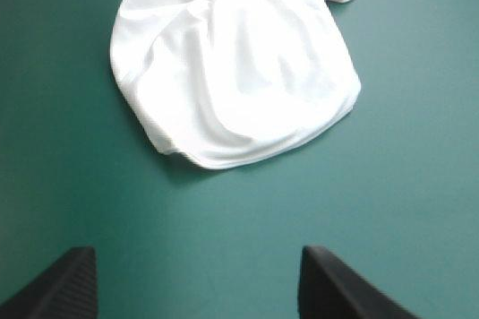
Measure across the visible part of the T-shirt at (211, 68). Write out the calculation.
Real span ~ 22.2 cm
Edges: (112, 68), (354, 68)
Apparent span = 354 - 112 = 242 px
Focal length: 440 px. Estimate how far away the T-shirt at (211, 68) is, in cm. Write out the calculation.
Depth = focal length * real span / apparent span = 440 * 22.2 / 242 = 40.4 cm
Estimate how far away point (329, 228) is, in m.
0.312
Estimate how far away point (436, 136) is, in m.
0.376
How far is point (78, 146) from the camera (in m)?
0.347
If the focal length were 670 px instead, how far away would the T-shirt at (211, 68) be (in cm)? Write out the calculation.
Depth = focal length * real span / apparent span = 670 * 22.2 / 242 = 61.5 cm
